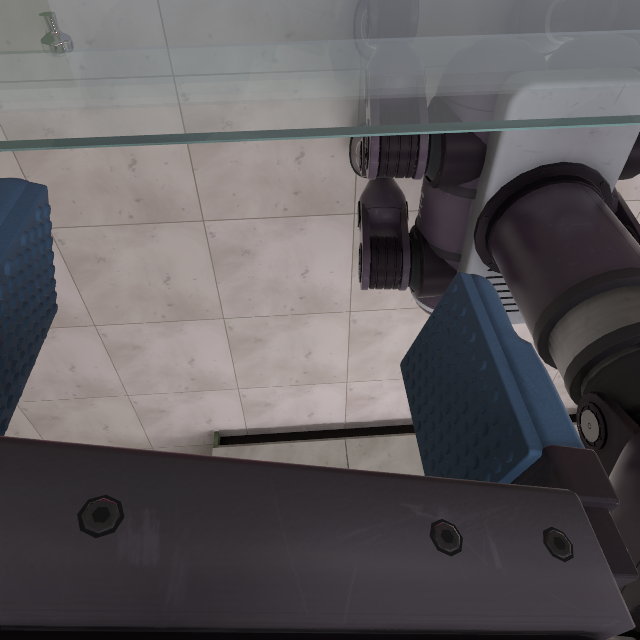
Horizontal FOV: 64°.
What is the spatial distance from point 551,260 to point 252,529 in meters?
0.63

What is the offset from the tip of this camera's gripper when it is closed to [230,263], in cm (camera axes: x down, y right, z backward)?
(-16.1, -25.1, -139.9)

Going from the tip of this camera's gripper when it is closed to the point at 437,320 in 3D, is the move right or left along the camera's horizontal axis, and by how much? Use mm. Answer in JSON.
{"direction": "right", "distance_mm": 47}

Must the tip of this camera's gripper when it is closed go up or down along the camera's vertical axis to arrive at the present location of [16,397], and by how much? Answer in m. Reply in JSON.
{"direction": "down", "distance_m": 0.024}

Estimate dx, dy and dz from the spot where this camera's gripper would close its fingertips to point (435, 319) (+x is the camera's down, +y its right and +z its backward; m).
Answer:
(0.007, 0.047, -0.007)

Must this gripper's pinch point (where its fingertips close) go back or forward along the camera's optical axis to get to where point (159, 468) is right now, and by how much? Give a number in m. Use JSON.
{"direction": "back", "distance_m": 0.067}

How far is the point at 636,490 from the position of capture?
0.34m

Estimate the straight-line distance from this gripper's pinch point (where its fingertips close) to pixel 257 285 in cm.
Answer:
148.2

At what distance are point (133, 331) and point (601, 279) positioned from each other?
148.1cm

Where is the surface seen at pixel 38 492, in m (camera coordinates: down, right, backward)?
(0.019, -0.031, -0.057)

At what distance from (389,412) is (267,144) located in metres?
1.28

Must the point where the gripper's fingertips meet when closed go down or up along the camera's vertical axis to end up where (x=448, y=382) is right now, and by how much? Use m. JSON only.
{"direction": "down", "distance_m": 0.023}

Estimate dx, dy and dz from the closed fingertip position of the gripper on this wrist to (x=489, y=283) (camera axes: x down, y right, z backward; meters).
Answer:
(-0.002, 0.059, 0.002)

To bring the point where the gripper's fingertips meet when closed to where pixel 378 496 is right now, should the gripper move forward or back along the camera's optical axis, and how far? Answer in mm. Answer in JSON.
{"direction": "back", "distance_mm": 61}

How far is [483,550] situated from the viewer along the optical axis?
68mm

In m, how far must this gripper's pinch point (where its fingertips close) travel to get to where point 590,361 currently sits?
0.50

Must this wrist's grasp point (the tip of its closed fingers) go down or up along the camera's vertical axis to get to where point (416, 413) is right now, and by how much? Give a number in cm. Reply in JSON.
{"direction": "down", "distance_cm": 3.3}

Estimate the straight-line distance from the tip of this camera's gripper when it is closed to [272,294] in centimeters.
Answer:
150.7

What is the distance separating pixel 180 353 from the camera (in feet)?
5.91

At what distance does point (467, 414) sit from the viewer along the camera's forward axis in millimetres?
115
